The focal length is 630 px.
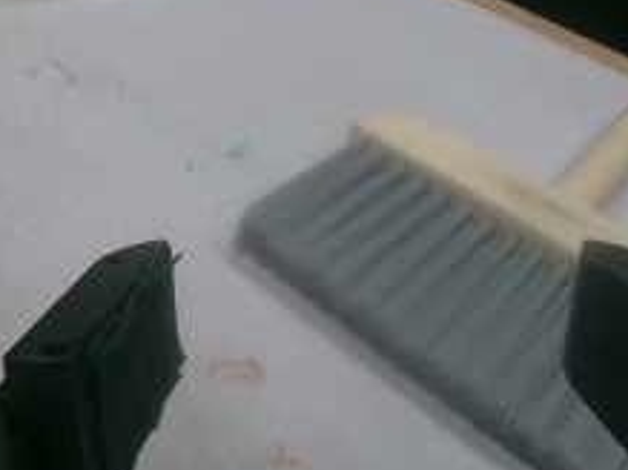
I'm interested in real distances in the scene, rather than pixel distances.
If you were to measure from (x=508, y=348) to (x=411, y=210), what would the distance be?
59mm

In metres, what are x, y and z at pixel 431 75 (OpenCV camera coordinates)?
(0.063, -0.085, 0.339)

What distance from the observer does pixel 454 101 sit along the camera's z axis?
0.32m

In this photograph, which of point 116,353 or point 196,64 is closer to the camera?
point 116,353

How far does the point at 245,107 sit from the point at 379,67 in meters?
0.09

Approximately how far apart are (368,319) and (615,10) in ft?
5.52

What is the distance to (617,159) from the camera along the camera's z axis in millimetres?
270

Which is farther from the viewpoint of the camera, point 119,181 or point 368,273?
point 119,181

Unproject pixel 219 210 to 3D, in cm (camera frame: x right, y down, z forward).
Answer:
(-3.3, -0.8, 22.2)

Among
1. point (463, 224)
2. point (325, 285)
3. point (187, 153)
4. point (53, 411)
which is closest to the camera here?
point (53, 411)

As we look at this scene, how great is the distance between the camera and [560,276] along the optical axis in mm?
205

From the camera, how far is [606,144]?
277 millimetres

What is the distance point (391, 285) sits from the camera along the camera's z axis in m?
0.19

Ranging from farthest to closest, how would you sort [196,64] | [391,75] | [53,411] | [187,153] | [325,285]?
[391,75] → [196,64] → [187,153] → [325,285] → [53,411]

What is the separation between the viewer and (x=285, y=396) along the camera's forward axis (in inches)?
6.60

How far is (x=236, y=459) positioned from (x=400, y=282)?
0.239ft

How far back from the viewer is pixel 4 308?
0.565 ft

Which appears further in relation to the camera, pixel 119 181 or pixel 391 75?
pixel 391 75

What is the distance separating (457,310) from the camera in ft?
0.61

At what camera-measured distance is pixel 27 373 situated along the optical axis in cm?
6.7

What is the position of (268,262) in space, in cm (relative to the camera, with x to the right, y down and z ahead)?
(-1.5, 0.9, 20.0)

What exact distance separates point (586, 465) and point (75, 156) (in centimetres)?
19.3

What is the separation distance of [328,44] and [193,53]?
0.256 ft
